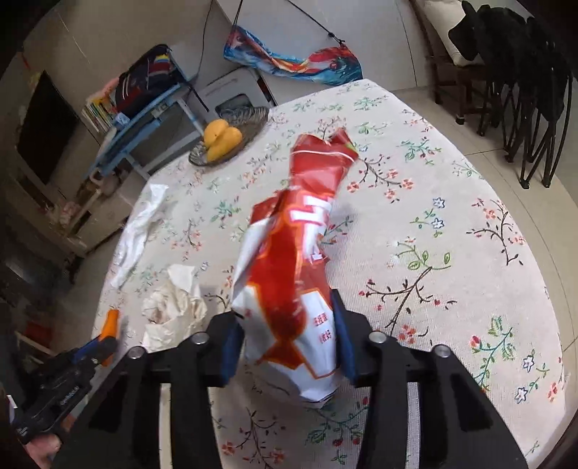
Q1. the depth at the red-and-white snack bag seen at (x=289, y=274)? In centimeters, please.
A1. 8.3 centimeters

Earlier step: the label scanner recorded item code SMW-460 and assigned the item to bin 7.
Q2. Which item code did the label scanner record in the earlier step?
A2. SMW-460

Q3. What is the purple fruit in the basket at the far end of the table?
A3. The fruit in the basket is yellow rather than purple, and it resembles mangoes or lemons.

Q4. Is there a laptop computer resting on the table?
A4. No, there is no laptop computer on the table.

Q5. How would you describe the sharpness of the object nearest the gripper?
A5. It appears somewhat blurred, and its printed lettering is difficult to read.

